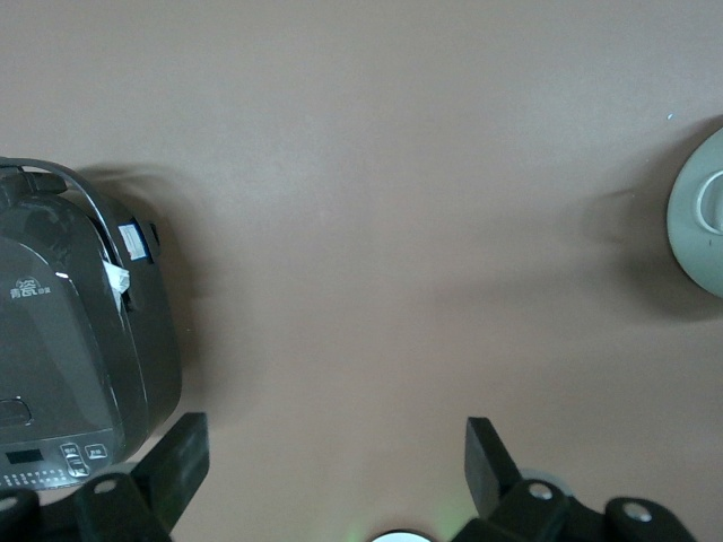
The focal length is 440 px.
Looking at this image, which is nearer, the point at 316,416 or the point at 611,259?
the point at 611,259

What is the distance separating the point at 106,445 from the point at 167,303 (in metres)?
0.195

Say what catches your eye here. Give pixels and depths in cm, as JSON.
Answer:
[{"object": "large black rice cooker", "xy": [68, 340], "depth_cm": 46.7}]

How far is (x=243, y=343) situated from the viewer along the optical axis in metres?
0.657

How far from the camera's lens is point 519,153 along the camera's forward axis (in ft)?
1.927

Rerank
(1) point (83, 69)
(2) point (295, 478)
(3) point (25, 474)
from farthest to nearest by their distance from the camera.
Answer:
(2) point (295, 478) → (1) point (83, 69) → (3) point (25, 474)

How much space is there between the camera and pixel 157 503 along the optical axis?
9.1 cm

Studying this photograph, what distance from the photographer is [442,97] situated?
1.894 feet

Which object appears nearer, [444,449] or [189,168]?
[189,168]

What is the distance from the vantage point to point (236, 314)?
0.649 metres

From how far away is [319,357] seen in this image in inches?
25.84

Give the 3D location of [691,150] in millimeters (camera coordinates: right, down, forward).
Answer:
(435, -167, 578)

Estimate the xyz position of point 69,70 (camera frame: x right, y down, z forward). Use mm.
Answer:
(-402, -279, 590)

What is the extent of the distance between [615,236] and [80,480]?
0.747 m

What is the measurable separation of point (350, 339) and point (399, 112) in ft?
1.069

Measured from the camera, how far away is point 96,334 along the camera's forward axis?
0.475 metres

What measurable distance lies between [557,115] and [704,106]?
7.41 inches

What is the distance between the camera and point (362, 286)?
632mm
